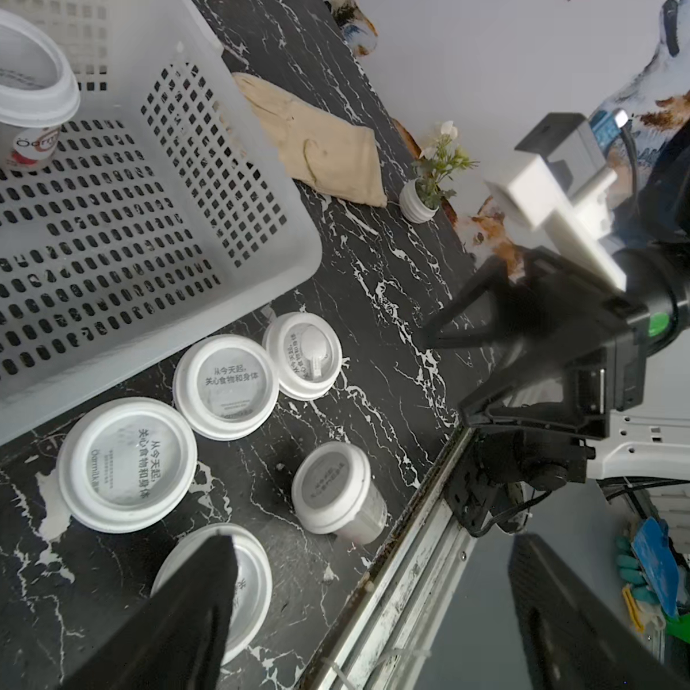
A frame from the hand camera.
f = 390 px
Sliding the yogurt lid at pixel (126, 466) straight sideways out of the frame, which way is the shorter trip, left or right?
Left.
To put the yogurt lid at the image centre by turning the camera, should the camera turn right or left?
Left.
